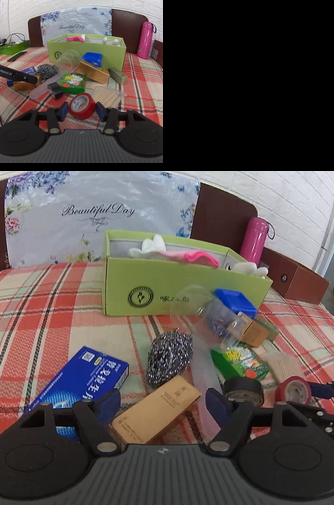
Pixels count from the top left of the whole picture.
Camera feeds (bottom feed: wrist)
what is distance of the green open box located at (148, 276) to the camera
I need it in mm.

231 millimeters.

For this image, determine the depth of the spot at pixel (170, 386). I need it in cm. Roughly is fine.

16 centimeters.

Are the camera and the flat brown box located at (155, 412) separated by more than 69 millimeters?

Yes.

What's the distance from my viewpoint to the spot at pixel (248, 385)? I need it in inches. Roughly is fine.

7 inches.

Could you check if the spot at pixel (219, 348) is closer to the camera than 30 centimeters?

Yes.

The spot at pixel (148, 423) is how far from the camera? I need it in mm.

132 millimeters.

